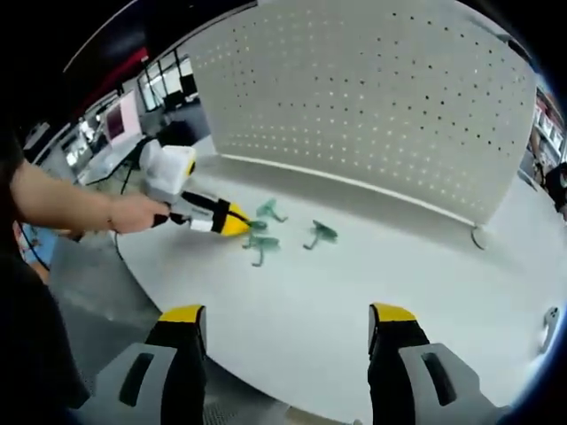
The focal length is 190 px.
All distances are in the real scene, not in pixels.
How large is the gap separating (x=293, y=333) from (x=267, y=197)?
0.811 ft

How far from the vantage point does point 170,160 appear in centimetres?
19.6

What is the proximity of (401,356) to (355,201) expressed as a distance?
30.4 centimetres

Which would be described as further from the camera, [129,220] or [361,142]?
[361,142]

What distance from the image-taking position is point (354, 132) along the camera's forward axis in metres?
0.284

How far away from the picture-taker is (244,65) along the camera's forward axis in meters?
0.270

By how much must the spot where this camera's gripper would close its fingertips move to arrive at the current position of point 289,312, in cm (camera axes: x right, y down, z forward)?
(-0.8, 6.0, 8.6)

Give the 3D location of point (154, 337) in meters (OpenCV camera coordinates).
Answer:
(-0.062, 0.055, 0.058)

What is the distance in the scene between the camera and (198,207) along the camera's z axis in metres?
0.252

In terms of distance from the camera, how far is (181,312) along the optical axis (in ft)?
0.272

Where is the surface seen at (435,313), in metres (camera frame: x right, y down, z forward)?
(0.202, 0.129, 0.171)

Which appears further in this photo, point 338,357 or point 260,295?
point 260,295

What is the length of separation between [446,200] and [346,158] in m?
0.220

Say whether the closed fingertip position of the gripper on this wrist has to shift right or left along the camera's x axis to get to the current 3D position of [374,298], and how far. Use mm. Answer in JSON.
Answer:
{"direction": "right", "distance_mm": 101}

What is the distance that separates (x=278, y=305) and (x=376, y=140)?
0.297m

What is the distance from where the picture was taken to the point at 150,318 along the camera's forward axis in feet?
0.701

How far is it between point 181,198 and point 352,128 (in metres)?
0.295

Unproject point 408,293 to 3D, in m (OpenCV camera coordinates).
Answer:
(0.166, 0.101, 0.202)

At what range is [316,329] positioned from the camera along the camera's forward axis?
19.3 cm

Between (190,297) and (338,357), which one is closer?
(338,357)

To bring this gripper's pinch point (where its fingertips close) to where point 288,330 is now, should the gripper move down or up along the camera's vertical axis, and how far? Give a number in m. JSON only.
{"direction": "down", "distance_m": 0.078}

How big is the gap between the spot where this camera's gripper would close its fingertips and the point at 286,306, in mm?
106

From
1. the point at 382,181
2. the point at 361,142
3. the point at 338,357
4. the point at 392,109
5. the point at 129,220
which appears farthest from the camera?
the point at 382,181

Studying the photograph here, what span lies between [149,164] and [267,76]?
25.7 cm

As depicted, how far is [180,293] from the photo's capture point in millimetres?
239

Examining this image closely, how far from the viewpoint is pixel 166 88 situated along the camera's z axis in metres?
3.289

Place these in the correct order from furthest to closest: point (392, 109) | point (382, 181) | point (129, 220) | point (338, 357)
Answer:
1. point (382, 181)
2. point (392, 109)
3. point (129, 220)
4. point (338, 357)
